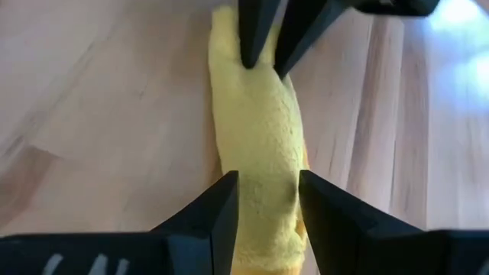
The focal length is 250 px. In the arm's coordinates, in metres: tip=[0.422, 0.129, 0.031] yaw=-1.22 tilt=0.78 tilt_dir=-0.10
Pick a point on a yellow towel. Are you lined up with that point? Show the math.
Yellow towel: at (255, 106)
Going straight down, the gripper lands at: (259, 183)
Offset right in the image: about -0.003 m
Offset up in the image: about 0.038 m
Image right, in the arm's axes = (cos(yaw), sin(yaw)) = (cos(-1.22), sin(-1.22)) = (0.344, -0.939)
Image up, in the arm's axes = (-sin(yaw), cos(yaw)) = (0.939, 0.344)
Move = offset right * image right + offset up * image up = -0.003 * (0.344, -0.939) + 0.038 * (0.939, 0.344) = (0.035, 0.016) m
Goal = tip + move = (0.422, 0.129) + (0.035, 0.016) = (0.457, 0.145) m
Distance to move = sqrt(0.035^2 + 0.016^2) = 0.038 m
Lined up (within 0.02 m)? 0.038 >= 0.02, so no
